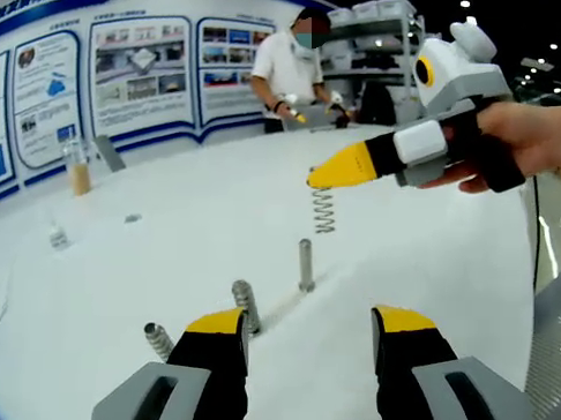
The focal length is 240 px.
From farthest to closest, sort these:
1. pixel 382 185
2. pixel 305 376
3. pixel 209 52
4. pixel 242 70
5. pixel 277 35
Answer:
pixel 242 70
pixel 209 52
pixel 277 35
pixel 382 185
pixel 305 376

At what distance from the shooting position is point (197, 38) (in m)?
1.788

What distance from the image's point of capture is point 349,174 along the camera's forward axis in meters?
0.155

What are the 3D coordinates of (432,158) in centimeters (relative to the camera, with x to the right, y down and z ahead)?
(9.3, -3.1, 12.8)

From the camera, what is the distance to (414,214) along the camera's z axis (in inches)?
14.54

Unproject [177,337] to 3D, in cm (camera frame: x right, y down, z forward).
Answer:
(-9.8, 11.9, 19.2)

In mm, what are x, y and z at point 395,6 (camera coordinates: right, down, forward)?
(1034, -1923, 1516)

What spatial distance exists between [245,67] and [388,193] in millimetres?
2373

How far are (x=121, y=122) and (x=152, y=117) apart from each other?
0.972 feet

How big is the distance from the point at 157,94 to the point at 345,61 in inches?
75.76

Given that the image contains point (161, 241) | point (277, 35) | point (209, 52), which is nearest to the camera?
point (161, 241)

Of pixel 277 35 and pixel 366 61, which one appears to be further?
pixel 366 61

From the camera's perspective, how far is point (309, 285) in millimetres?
242

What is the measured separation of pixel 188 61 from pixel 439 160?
235.5 cm

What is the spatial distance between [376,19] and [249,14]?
1328 mm

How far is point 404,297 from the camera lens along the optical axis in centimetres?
21.5

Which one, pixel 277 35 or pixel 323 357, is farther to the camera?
pixel 277 35

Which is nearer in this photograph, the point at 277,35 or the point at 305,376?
the point at 305,376

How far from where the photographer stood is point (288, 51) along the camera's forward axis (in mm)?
1326

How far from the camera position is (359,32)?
2.107 m

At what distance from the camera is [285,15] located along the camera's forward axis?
226.0cm

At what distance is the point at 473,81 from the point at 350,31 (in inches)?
110.86

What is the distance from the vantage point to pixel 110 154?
39.53 inches
